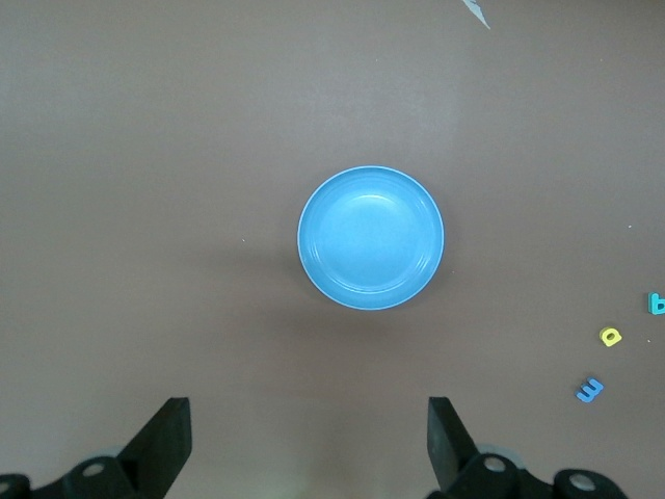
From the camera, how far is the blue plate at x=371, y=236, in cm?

56 cm.

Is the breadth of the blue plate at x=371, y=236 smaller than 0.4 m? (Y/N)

Y.

